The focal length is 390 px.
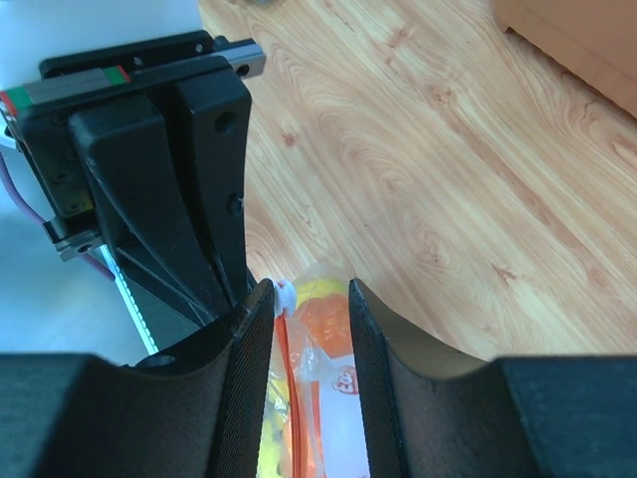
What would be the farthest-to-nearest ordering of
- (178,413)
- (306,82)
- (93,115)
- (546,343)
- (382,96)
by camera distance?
(306,82)
(382,96)
(546,343)
(93,115)
(178,413)

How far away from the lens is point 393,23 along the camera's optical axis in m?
0.435

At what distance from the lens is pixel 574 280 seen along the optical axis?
33.3cm

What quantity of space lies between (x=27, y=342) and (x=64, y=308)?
0.201 ft

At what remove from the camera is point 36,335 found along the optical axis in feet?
1.490

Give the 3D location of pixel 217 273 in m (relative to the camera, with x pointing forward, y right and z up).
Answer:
(0.145, -0.036, -0.014)

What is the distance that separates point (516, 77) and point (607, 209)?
15.6cm

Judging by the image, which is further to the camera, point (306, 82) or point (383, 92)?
point (306, 82)

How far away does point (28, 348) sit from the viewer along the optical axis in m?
0.453

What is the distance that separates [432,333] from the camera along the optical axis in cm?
35.2

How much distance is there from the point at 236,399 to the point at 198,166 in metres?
0.069

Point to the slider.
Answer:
[287, 295]

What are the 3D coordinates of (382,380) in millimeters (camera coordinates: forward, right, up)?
(82, 15, -31)

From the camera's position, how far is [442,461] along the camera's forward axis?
0.179 feet

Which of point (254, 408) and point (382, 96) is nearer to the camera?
point (254, 408)

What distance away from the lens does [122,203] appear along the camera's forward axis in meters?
0.108

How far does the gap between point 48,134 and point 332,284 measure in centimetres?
30.8

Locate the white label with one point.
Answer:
[343, 382]

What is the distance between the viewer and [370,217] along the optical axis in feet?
1.281
